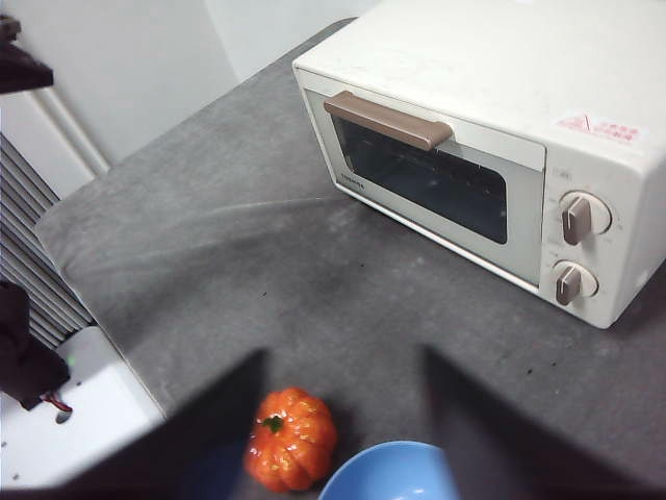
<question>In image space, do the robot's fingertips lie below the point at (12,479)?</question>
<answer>no</answer>
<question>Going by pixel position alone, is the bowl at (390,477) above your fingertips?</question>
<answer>no</answer>
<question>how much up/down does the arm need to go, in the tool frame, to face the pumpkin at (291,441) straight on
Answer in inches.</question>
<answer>down: 8.2</answer>
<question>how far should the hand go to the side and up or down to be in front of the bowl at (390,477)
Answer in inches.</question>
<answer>right: 1.5 and down: 8.8</answer>
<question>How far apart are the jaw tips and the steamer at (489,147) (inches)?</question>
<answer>11.0</answer>
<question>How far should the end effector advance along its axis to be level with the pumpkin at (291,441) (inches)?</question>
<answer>7.5</answer>
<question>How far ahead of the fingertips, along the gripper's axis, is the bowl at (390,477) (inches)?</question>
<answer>6.7</answer>
